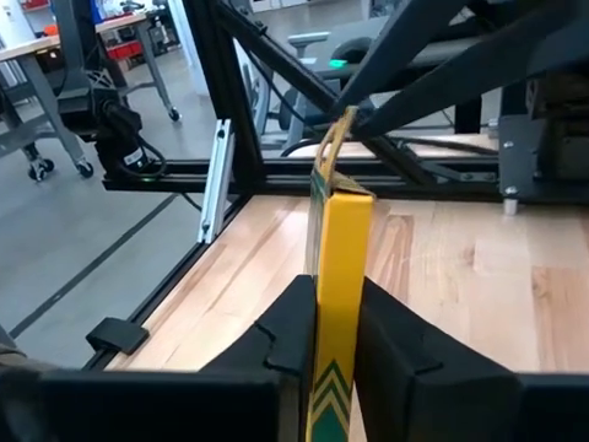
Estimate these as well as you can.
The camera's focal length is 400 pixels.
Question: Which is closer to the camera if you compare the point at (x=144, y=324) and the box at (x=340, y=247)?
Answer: The box at (x=340, y=247).

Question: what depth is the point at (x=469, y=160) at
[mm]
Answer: 465 millimetres.

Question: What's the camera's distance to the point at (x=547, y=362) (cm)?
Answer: 26.1 centimetres.

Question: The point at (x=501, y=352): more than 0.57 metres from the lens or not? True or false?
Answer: False.

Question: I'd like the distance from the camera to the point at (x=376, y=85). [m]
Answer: 0.096 metres.

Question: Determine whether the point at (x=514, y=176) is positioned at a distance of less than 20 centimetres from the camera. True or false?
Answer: False.

